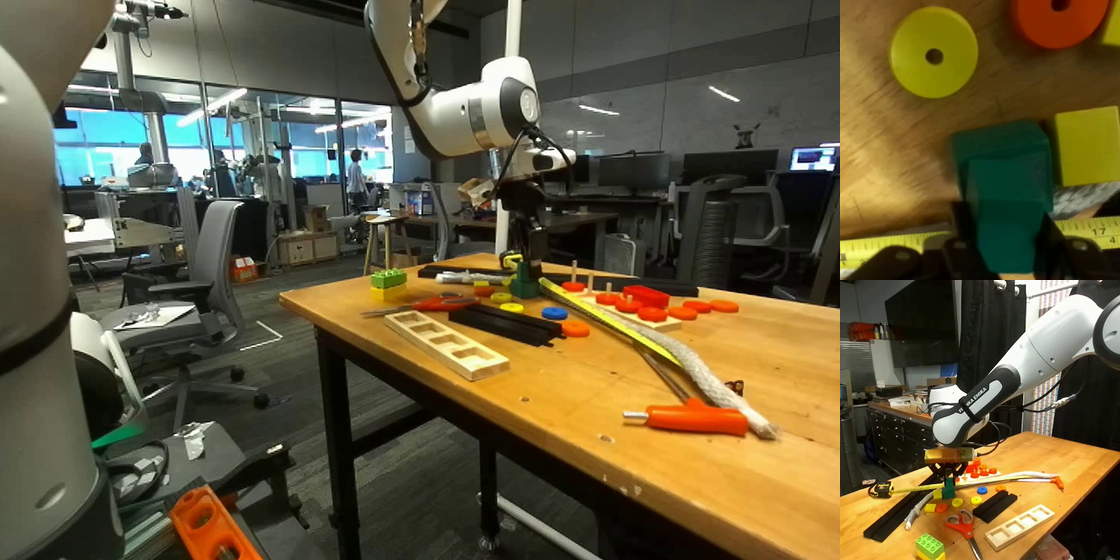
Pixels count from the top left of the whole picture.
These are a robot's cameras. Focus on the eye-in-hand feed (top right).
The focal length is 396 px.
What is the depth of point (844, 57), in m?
0.171
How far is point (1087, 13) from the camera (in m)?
0.155
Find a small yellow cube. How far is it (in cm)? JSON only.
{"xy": [1090, 148], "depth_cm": 17.1}
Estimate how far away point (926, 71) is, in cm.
16.5
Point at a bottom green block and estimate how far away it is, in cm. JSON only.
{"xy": [1000, 134], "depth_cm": 17.7}
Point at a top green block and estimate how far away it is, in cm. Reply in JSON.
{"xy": [1008, 247], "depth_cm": 14.8}
